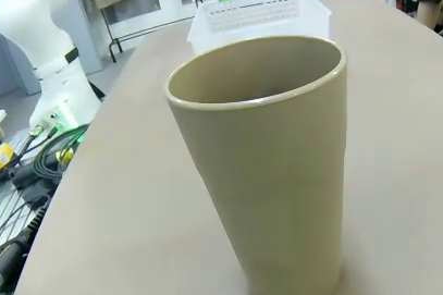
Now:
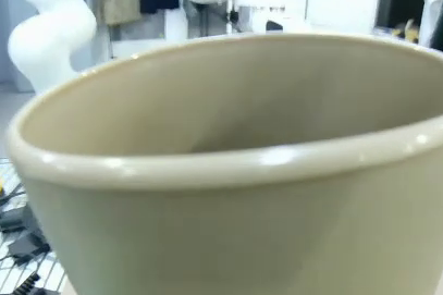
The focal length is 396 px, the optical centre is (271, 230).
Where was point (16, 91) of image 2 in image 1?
[27, 95]
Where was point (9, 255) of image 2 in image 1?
[25, 203]
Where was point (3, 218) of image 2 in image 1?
[16, 175]
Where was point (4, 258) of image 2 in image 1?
[21, 207]
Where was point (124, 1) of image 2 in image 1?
out of view
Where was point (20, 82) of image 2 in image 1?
[29, 85]
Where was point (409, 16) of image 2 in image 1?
out of view
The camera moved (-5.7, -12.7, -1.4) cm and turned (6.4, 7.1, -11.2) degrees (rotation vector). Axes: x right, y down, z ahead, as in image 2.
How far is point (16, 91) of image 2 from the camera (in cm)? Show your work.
Match in image 1: (27, 95)
Lens distortion: too large to triangulate
Depth by eye: about 353.3 cm
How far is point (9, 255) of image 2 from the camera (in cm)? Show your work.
Match in image 1: (25, 203)
Lens distortion: too large to triangulate
Depth by eye: about 64.0 cm
